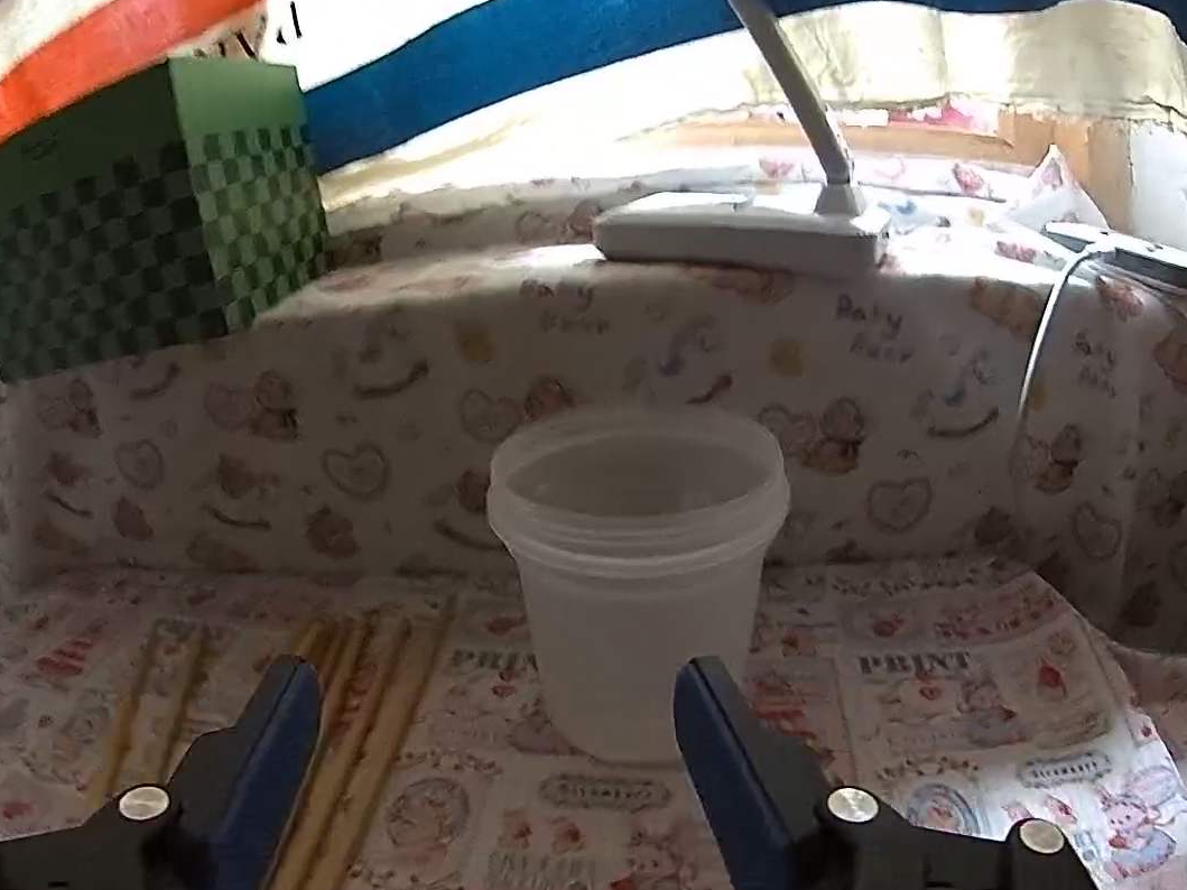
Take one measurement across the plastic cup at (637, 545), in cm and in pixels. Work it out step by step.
Physical span: about 13.1 cm
Endpoints: (635, 762), (639, 409)
Apparent span = sqrt((639 - 635)^2 + (762 - 409)^2) = 353 px
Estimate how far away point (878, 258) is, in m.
0.24
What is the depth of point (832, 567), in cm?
30.8
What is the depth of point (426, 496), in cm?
33.3
